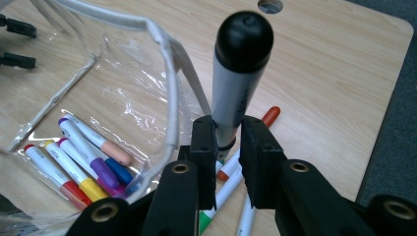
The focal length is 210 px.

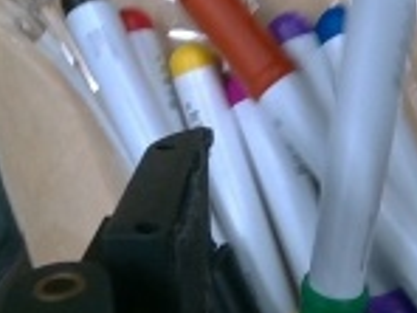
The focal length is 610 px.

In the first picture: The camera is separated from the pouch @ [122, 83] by 355 millimetres.
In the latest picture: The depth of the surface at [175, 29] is 205 millimetres.
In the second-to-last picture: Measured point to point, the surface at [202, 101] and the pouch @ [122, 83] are 172 millimetres apart.
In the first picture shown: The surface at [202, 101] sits 256 millimetres from the camera.
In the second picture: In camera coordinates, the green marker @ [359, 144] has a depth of 151 millimetres.
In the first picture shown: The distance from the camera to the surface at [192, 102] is 338 millimetres.
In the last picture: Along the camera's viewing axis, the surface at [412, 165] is 176 millimetres out.
